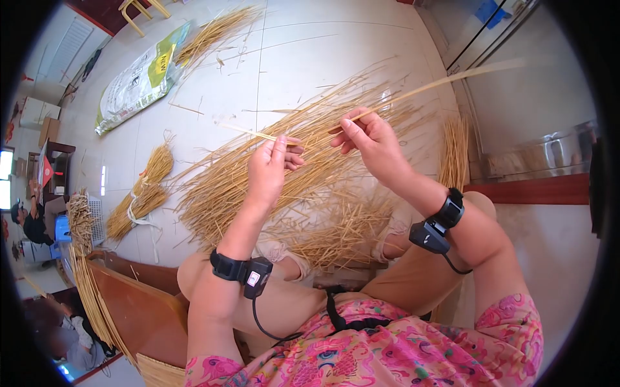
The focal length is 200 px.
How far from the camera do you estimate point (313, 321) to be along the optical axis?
362mm

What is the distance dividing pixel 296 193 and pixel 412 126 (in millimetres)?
530

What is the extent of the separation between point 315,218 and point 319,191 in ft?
0.317

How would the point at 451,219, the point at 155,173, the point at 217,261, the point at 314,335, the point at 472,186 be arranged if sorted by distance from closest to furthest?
the point at 451,219
the point at 217,261
the point at 314,335
the point at 472,186
the point at 155,173

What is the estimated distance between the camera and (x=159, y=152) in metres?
0.715

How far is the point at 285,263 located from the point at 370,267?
1.010 ft

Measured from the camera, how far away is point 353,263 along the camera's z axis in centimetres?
65.9

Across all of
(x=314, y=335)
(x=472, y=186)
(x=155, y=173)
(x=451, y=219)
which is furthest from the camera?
(x=155, y=173)

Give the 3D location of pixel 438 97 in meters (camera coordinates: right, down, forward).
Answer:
(0.605, -0.407, 0.664)

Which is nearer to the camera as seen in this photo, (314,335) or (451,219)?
(451,219)

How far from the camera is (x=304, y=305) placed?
1.345 feet

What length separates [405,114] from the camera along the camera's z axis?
0.674 meters

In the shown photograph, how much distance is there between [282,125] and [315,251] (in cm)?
47.7

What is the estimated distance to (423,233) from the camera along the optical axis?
0.236 metres

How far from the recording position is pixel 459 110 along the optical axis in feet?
2.049

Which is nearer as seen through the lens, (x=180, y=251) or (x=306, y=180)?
(x=306, y=180)

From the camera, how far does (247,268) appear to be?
0.277 meters

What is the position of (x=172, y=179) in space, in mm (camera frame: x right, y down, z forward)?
(-589, -39, 761)

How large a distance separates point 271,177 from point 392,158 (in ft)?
0.565

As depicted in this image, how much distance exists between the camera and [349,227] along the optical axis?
63.7cm

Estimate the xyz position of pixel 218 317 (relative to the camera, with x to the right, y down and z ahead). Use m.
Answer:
(-0.133, 0.203, 0.243)

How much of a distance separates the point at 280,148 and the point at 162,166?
2.374 ft

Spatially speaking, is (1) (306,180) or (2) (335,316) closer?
(2) (335,316)
